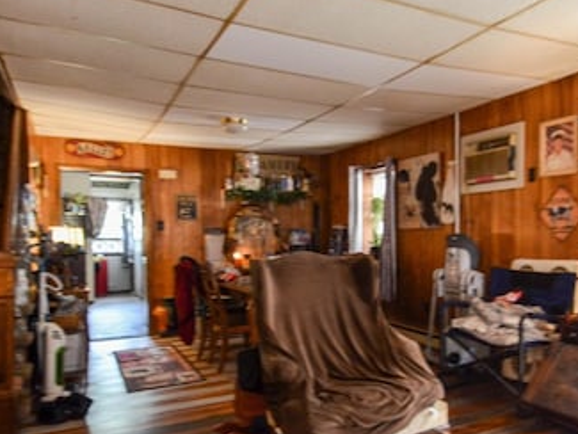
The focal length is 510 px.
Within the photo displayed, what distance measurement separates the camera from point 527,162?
3.92 m

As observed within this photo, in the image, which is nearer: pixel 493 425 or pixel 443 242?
pixel 493 425

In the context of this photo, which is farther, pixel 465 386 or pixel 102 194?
pixel 102 194

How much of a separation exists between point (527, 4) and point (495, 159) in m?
1.95

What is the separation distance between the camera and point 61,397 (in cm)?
369

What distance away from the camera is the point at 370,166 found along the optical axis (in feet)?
21.2

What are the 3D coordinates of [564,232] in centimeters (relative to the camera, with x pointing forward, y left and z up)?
(353, -208, -10)

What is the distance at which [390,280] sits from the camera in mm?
5731

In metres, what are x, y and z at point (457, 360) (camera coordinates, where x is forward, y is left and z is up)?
(3.97, -1.41, -1.20)

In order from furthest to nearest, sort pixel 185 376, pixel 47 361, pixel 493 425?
pixel 185 376, pixel 47 361, pixel 493 425

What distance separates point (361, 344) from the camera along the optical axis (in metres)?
2.84

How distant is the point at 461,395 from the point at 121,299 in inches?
325

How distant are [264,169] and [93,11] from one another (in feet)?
14.9

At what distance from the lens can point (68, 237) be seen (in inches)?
226

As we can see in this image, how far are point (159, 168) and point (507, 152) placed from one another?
4544 millimetres

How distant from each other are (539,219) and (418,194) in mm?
1702

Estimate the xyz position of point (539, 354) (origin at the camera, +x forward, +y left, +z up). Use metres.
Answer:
(3.29, -1.79, -0.98)

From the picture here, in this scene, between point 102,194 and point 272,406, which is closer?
point 272,406

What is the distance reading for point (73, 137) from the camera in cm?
678

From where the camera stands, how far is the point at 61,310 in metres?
4.60

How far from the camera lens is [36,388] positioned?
3793 millimetres

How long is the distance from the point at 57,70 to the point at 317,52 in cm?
187

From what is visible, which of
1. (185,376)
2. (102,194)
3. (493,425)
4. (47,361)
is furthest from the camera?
(102,194)
